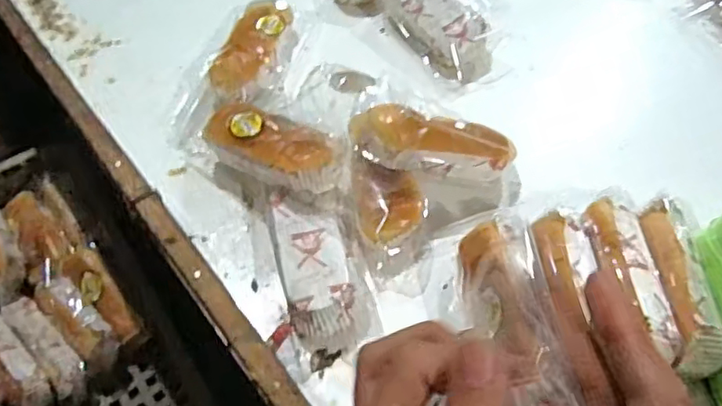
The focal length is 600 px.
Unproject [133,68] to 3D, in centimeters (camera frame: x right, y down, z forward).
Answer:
(-24.9, -15.0, 66.6)

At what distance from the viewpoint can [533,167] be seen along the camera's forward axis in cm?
58.9

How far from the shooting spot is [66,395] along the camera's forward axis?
0.730 meters

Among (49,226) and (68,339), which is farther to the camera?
(49,226)

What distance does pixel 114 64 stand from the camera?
26.38 inches

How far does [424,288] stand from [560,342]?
0.126 metres

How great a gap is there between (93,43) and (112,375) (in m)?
0.391

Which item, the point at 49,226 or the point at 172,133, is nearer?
the point at 172,133

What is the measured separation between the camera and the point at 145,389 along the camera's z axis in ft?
2.500

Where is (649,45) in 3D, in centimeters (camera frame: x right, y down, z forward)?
(34.4, -18.8, 68.3)

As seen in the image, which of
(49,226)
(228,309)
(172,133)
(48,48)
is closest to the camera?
(228,309)

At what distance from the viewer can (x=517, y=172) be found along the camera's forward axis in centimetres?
58.2

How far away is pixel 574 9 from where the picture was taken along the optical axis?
2.360ft

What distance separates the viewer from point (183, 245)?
0.529 metres

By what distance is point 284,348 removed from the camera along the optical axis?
0.482m

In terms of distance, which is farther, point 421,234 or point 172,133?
point 172,133

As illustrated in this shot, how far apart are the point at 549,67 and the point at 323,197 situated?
0.327m

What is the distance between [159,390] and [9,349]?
173mm

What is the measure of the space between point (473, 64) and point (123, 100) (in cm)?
37.5

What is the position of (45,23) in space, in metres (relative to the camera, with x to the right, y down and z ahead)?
(-0.368, -0.213, 0.710)

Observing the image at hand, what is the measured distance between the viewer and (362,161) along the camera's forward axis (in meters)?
0.526

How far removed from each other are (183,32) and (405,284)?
0.412m

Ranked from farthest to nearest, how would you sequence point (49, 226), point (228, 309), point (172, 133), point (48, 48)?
point (49, 226)
point (48, 48)
point (172, 133)
point (228, 309)
